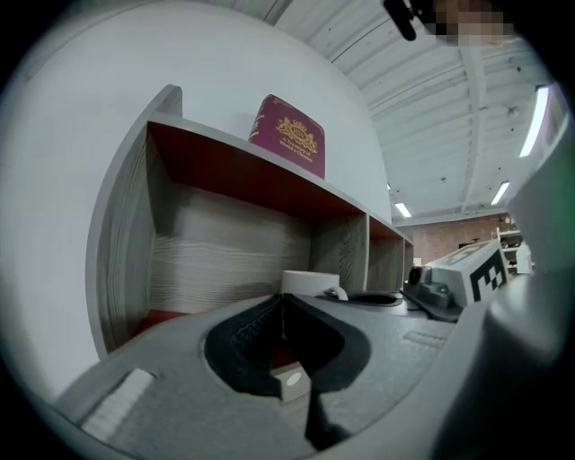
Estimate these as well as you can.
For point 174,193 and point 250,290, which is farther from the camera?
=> That would be point 250,290.
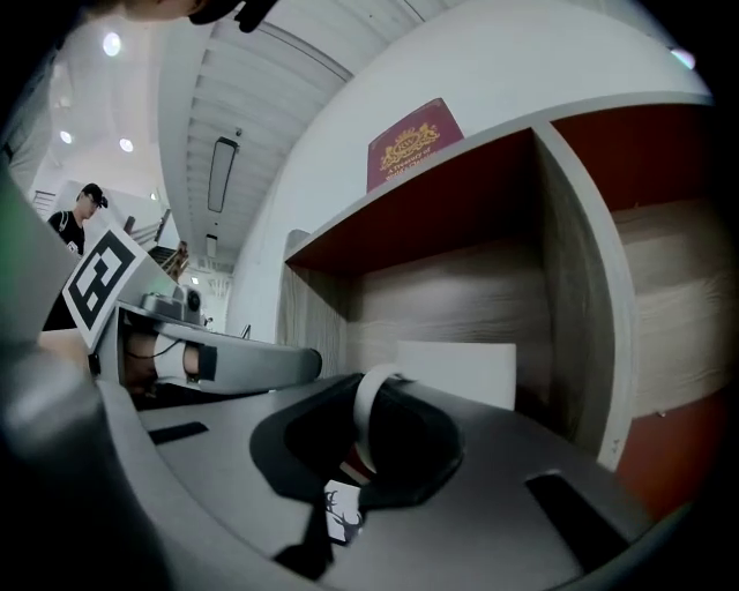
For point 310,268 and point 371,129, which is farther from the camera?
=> That would be point 371,129.
